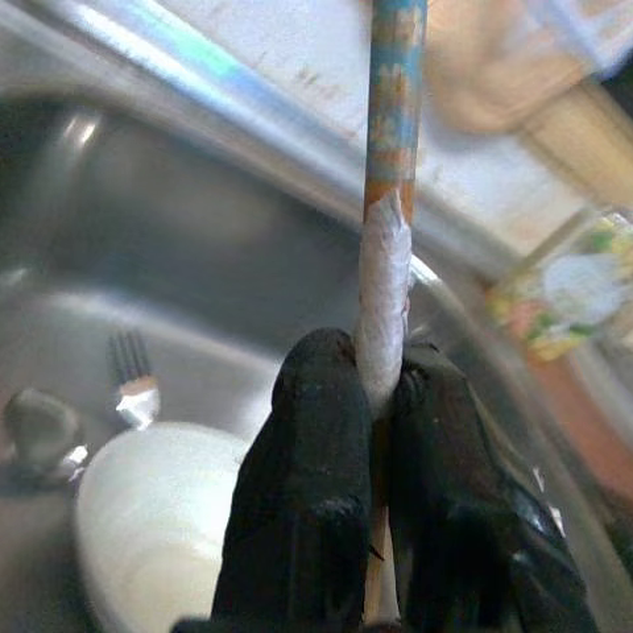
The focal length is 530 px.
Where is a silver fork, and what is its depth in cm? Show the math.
Position in the image: (139, 396)
Opposite edges: (119, 381), (155, 378)
Span in pixels = sqrt((155 - 119)^2 + (381 - 378)^2) = 36 px
Actual span ≈ 2.3 cm
Depth = focal length * actual span / span in pixels = 530 * 2.3 / 36 = 33.9 cm
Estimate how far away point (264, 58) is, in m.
0.39
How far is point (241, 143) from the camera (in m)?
0.36
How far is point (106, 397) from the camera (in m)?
0.34
